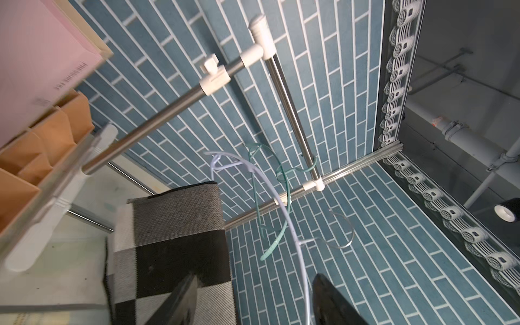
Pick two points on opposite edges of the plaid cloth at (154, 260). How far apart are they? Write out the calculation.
True span ≈ 18.7 cm
Edge pixels: (113, 266), (228, 252)
Span in the image = √((228 − 113)² + (266 − 252)²) = 116 px
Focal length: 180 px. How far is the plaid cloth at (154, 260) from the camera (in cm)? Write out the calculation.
Distance = focal length × true span ÷ span in the image = 180 × 18.7 ÷ 116 = 29.0 cm
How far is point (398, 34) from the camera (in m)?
0.466
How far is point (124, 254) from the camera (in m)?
0.300
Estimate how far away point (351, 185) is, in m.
0.829
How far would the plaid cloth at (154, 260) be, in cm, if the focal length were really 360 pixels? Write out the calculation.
Distance = focal length × true span ÷ span in the image = 360 × 18.7 ÷ 116 = 58.0 cm
